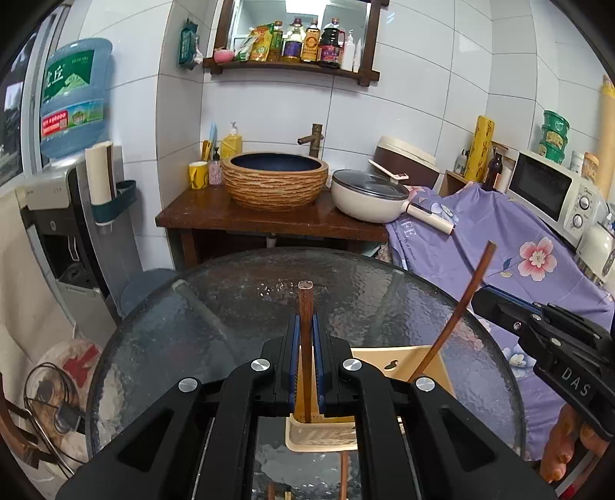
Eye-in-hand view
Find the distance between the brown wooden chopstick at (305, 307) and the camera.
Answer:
119 millimetres
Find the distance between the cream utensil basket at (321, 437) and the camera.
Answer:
160 millimetres
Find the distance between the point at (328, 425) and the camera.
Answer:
133 millimetres
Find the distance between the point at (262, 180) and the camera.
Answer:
667 millimetres
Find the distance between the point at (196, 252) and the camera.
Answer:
789 millimetres
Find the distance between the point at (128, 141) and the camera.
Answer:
558 millimetres
